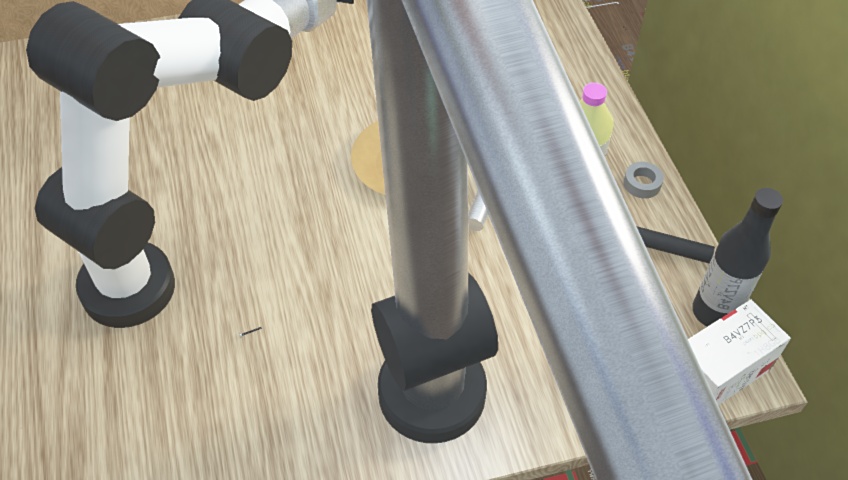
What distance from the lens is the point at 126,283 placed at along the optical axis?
1156mm

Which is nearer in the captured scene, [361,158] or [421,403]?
[421,403]

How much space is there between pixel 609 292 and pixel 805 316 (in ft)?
3.740

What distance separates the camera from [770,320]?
3.640 feet

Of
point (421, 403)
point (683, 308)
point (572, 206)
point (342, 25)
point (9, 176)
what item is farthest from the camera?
point (342, 25)

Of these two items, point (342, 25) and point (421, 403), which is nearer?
point (421, 403)

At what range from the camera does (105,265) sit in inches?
42.28

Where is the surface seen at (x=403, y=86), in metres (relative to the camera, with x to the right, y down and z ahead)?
(-0.016, -0.120, 0.722)

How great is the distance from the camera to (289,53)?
1081 mm

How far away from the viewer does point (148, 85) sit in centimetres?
98.7

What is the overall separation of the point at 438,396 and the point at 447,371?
76 millimetres

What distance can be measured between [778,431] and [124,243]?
120.1 cm

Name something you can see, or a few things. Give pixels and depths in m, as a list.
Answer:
- box (738, 349): 1.085 m

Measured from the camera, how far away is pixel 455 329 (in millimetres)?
961

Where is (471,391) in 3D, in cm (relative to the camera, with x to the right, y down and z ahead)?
(5.6, 18.0, 109.7)

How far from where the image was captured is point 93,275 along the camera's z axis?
3.750 ft

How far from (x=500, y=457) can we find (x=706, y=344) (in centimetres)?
27.7

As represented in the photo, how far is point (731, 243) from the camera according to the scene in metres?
1.081
